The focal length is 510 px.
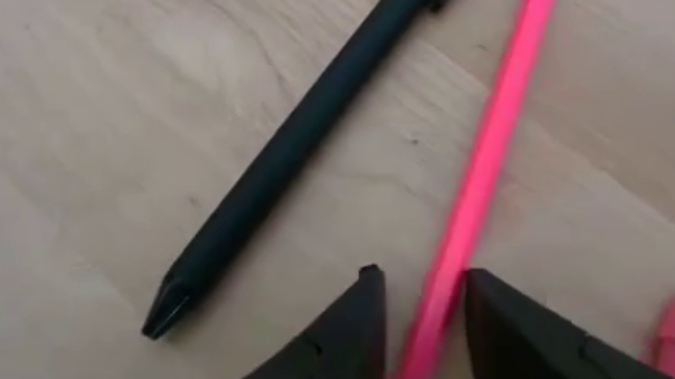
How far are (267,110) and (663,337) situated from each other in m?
0.081

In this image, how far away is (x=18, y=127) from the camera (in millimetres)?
93

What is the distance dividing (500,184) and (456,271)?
0.018m

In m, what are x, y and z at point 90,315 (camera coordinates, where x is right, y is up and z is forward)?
(-0.040, -0.021, 0.084)

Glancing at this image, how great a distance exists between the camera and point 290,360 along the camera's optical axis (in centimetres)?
6.6

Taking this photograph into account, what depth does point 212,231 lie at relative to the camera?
0.283 ft

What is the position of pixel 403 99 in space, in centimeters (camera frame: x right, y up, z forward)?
(1.2, 1.7, 9.3)

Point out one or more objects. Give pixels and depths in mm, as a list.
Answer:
- pink pencil [473, 202]: 87 mm
- black pen [309, 124]: 89 mm

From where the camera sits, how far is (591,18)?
100mm

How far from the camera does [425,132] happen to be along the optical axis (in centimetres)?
9.1

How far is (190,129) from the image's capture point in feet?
0.303

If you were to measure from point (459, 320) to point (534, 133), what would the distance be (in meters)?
0.038

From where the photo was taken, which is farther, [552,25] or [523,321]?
[552,25]

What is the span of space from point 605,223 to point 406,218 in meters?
0.037

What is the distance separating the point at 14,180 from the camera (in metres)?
0.090

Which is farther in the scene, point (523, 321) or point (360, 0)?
point (360, 0)

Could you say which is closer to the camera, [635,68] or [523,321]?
[523,321]

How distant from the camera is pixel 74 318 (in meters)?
0.084
